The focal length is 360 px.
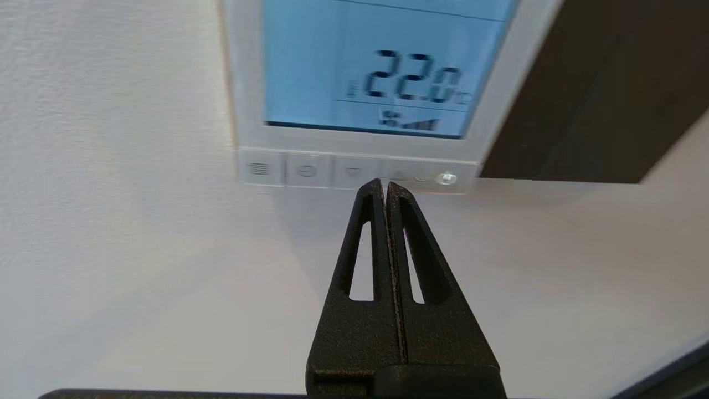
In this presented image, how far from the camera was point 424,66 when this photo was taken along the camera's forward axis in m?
0.10

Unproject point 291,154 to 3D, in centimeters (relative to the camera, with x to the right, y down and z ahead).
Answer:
(-2.0, -1.6, 11.3)

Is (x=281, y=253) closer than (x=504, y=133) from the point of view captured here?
No

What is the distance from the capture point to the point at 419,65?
0.10 metres

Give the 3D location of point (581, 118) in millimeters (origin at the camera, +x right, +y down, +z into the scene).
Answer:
(81, -31, 127)

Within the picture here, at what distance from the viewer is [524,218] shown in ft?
0.58

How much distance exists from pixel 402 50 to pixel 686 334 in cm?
36.1

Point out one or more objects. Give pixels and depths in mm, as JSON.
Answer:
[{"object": "wall control panel", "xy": [363, 88], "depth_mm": 102}]

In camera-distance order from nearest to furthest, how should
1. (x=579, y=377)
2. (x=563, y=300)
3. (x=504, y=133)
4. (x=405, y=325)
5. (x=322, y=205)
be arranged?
(x=405, y=325), (x=504, y=133), (x=322, y=205), (x=563, y=300), (x=579, y=377)

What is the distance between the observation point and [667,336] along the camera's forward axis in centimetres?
29.2

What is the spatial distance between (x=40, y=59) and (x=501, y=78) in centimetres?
13.8

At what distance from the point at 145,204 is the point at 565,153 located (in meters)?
0.17

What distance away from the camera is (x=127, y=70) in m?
0.11

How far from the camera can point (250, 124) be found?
10.5cm

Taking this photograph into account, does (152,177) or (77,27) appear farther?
(152,177)

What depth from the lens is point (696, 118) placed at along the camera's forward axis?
0.13 meters

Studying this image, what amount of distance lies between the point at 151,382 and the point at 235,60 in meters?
0.27

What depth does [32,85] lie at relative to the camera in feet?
0.37
